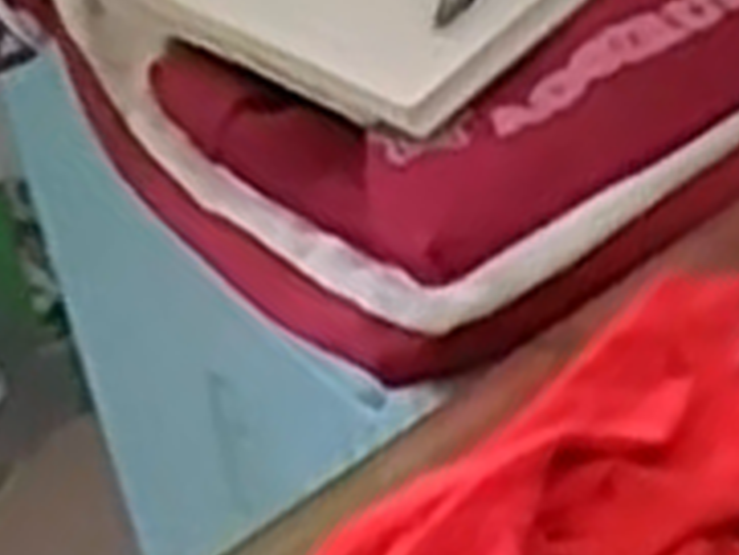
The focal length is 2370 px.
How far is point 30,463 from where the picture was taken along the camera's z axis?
1387 mm

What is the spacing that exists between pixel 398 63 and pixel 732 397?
0.192 m

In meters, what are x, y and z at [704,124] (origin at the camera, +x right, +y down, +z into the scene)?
(0.113, -0.052, 0.795)

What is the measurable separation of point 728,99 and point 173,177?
0.655ft

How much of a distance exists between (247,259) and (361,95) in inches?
2.68

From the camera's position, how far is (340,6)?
820mm

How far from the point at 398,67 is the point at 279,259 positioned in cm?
7.7

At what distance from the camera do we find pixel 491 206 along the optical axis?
2.530 ft

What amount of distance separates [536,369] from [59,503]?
0.737m

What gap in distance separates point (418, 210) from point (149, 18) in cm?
14.8

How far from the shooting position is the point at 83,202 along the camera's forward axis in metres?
1.124

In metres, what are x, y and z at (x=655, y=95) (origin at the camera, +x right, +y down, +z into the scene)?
(0.097, -0.062, 0.800)

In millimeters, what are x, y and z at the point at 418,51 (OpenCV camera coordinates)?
(17, -77, 807)

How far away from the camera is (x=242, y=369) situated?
1.016m

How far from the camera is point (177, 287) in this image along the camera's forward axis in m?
1.015

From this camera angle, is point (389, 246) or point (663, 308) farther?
point (389, 246)

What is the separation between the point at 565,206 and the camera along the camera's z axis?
0.774 metres

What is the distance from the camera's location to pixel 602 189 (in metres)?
0.777

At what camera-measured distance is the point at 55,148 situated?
1112 mm
